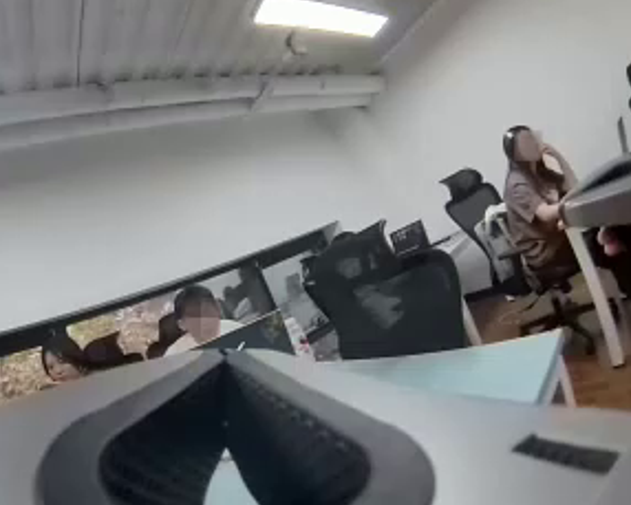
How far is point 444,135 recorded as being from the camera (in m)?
3.222

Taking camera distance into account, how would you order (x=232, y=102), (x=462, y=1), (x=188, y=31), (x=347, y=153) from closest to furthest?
(x=188, y=31) → (x=232, y=102) → (x=462, y=1) → (x=347, y=153)

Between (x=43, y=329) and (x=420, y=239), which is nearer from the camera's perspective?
(x=43, y=329)

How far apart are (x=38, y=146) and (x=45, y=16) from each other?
0.977 m

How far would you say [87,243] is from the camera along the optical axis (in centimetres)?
181.1

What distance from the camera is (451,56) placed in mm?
2907

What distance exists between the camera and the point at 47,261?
5.311ft

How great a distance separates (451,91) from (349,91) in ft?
3.218

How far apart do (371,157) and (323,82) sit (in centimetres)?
121.4

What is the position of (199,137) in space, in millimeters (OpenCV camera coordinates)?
(-952, -984, 2611)

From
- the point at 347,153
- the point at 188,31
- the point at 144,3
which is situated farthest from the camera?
the point at 347,153

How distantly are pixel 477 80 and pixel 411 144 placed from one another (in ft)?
2.909

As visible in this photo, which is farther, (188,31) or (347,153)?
(347,153)

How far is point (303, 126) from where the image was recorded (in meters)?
3.494

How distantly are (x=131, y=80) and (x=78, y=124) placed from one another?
759 millimetres

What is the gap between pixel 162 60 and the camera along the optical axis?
200.1cm

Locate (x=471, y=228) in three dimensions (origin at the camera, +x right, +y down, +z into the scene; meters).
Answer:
(0.954, -0.127, 2.107)

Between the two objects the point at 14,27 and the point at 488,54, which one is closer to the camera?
the point at 14,27

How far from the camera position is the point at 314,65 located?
310.2cm

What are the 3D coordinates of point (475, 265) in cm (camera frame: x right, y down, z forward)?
(157.5, 15.4, 341.1)

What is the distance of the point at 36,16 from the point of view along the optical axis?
3.492ft

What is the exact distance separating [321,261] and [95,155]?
1918 mm

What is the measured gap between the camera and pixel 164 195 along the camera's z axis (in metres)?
2.266
